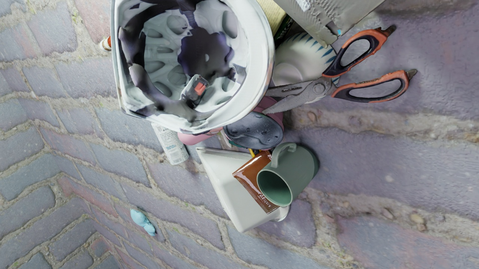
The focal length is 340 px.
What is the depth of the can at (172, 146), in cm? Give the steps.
Edge pixels: (155, 123), (176, 165)
Physical size ≈ 13.3 cm
Size in the image = sqrt((176 - 155)^2 + (165 - 123)^2) = 47 px
Depth = focal length * physical size / size in the image = 340 * 13.3 / 47 = 96.2 cm
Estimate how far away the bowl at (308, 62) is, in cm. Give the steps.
Edge pixels: (275, 55), (336, 55)
Physical size ≈ 10.0 cm
Size in the image = 336 - 275 = 61 px
Depth = focal length * physical size / size in the image = 340 * 10.0 / 61 = 55.7 cm
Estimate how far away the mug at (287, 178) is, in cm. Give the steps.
Edge pixels: (306, 147), (267, 199)
Physical size ≈ 12.5 cm
Size in the image = sqrt((306 - 267)^2 + (199 - 147)^2) = 65 px
Depth = focal length * physical size / size in the image = 340 * 12.5 / 65 = 65.4 cm
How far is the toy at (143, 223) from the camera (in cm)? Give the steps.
Edge pixels: (130, 210), (155, 231)
Physical size ≈ 15.1 cm
Size in the image = sqrt((155 - 130)^2 + (231 - 210)^2) = 33 px
Depth = focal length * physical size / size in the image = 340 * 15.1 / 33 = 155.6 cm
